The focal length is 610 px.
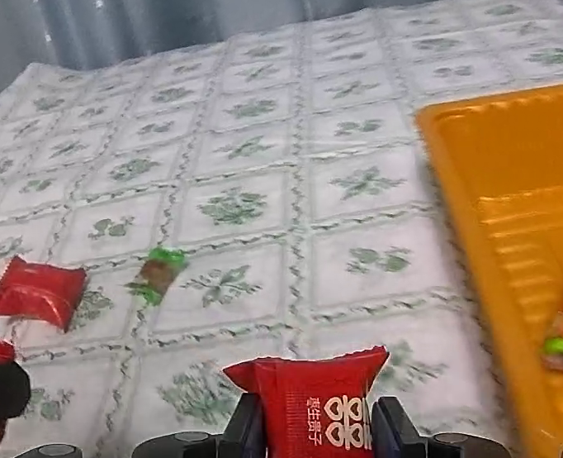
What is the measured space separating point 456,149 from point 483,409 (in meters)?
0.180

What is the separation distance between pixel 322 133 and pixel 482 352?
274 mm

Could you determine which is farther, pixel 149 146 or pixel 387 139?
pixel 149 146

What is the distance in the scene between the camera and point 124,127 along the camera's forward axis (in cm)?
64.6

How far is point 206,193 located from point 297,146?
0.087m

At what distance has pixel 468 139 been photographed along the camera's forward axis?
1.260ft

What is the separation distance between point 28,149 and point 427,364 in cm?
54.2

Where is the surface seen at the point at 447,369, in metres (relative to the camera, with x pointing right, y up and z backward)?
(0.082, -0.069, -0.294)

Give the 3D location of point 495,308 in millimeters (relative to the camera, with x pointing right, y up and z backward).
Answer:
(84, -31, -233)

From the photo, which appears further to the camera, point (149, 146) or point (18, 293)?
point (149, 146)

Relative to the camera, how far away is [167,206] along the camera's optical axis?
0.482 metres

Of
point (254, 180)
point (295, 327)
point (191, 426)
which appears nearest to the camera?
point (191, 426)

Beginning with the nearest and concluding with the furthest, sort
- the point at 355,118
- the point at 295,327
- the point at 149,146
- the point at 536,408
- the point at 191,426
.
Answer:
the point at 536,408 < the point at 191,426 < the point at 295,327 < the point at 355,118 < the point at 149,146

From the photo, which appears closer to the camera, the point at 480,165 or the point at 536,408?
the point at 536,408

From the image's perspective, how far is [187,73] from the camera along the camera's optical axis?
0.744 metres

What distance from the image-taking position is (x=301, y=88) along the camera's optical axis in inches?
24.13

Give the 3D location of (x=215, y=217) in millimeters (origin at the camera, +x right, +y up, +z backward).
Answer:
(-49, 9, -455)

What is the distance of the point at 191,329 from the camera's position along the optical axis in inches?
14.30

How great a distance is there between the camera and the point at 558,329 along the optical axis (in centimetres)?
24.9

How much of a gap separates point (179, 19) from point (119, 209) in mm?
511

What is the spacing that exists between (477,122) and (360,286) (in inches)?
5.16

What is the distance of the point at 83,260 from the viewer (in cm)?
45.4

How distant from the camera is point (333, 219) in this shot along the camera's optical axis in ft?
1.377
